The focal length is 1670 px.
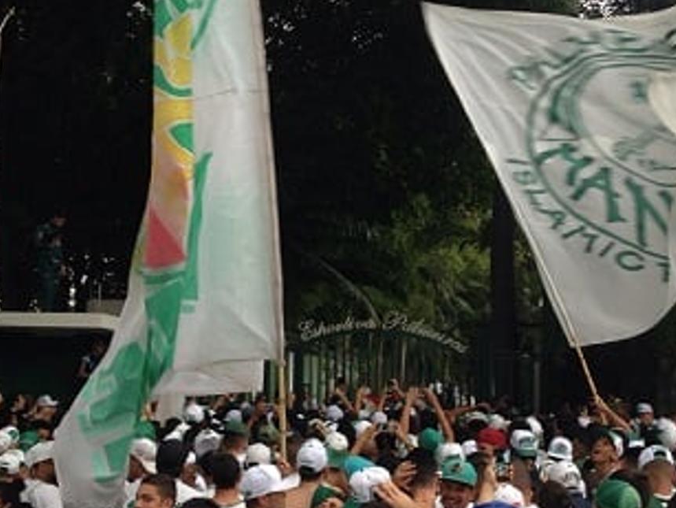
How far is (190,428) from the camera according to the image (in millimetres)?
14100

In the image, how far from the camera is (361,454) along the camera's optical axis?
11613 mm

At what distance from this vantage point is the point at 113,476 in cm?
731

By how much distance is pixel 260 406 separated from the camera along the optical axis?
54.7 ft

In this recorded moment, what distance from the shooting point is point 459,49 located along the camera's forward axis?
30.9 ft

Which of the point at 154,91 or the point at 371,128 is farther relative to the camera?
the point at 371,128

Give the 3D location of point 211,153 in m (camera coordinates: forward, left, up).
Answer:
(7.77, 0.59, 0.46)

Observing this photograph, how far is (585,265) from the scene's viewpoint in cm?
871

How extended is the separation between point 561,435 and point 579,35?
5.99 metres

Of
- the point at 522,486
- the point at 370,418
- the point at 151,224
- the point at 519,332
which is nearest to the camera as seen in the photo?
the point at 151,224

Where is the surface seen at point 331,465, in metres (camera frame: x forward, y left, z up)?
(10.24, 0.04, -1.30)

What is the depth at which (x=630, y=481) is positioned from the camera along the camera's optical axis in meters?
8.38

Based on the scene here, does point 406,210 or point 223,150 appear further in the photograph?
point 406,210

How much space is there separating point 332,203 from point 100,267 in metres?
5.66

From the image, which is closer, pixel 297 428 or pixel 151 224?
pixel 151 224

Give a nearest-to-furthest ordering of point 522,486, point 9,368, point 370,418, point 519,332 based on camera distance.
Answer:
1. point 522,486
2. point 370,418
3. point 9,368
4. point 519,332

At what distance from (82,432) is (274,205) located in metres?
1.36

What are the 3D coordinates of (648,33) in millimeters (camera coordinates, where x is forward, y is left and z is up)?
(9856, -1817, 1289)

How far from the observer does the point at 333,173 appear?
89.3 feet

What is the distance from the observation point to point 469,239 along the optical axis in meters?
41.3

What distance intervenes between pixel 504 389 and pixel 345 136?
4757 mm

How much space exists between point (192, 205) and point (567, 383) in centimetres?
2037

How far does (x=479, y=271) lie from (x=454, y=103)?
24032 mm
